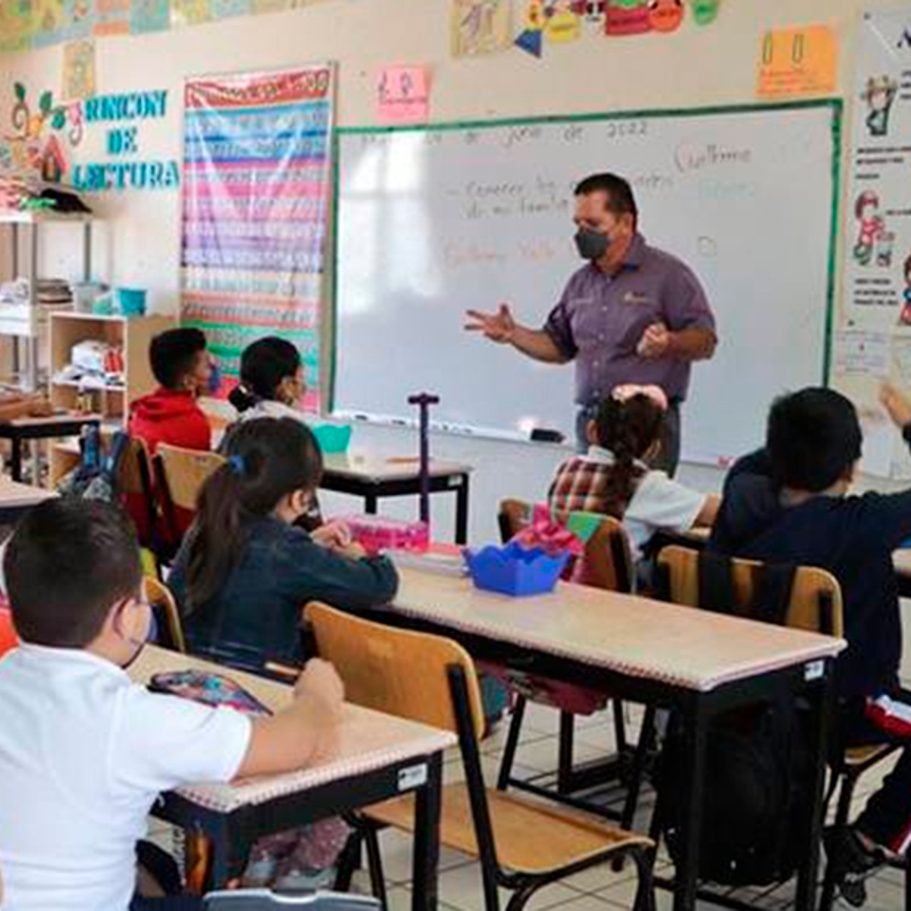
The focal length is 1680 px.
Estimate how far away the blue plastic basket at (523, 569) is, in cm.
331.4
